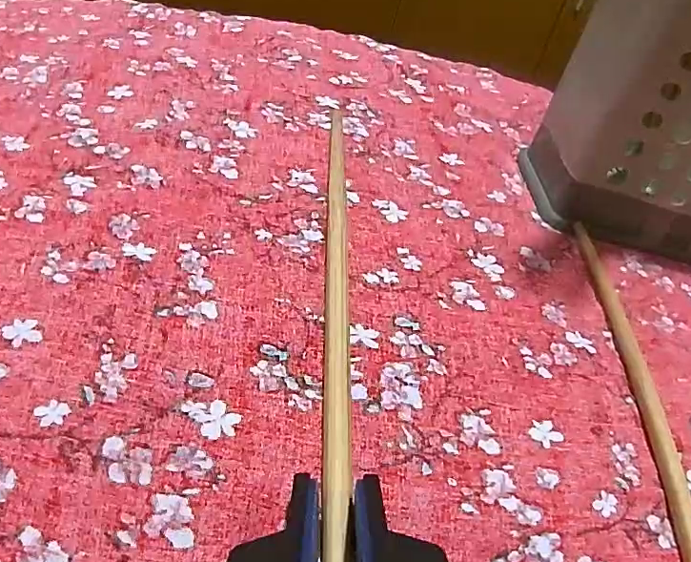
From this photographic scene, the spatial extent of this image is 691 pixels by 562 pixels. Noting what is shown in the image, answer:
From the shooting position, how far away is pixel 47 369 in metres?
0.13

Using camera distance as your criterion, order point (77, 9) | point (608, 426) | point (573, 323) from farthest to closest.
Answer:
point (77, 9) > point (573, 323) > point (608, 426)

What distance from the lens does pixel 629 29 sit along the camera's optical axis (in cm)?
18.7

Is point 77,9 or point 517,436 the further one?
point 77,9

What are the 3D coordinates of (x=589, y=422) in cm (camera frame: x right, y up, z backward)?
(7.5, -4.1, -16.5)

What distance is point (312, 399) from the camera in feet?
0.48

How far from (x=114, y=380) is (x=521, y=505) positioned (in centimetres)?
10.8

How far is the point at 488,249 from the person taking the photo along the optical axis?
0.697 feet

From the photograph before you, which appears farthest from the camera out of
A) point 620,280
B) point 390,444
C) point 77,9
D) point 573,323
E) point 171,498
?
point 77,9

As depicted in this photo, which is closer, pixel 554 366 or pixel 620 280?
pixel 554 366

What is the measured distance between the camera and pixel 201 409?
5.39 inches

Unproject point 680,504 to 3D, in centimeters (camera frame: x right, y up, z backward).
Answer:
(10.0, -6.3, -14.5)

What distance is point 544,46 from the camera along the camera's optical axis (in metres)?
1.33

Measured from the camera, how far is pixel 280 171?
0.21m

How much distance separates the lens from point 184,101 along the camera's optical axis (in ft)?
0.77

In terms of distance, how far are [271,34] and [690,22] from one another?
0.21 meters

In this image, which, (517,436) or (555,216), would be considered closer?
(517,436)

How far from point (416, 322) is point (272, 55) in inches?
6.98

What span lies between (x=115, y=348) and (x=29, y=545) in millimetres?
56

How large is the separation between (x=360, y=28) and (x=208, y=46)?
3.672 feet

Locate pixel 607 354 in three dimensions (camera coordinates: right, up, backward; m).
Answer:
(0.091, -0.024, -0.189)

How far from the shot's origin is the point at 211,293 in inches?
6.48

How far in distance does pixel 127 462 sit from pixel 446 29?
1.37m
